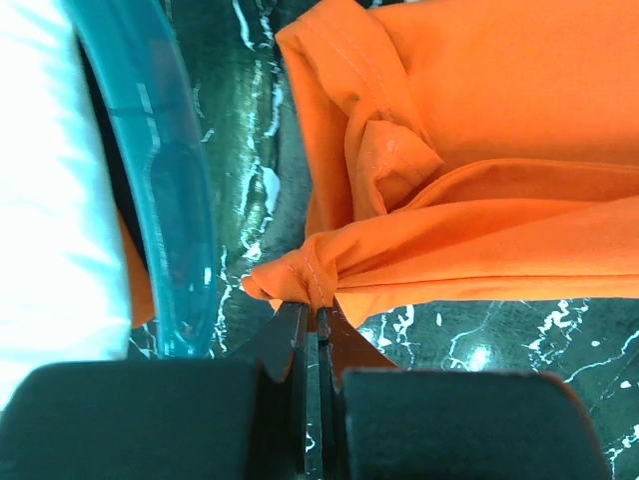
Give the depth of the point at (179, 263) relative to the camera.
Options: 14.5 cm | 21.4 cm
14.5 cm
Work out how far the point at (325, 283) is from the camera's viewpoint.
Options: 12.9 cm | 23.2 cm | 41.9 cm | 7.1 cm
12.9 cm
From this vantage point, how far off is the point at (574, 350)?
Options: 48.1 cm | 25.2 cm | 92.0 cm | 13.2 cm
25.2 cm
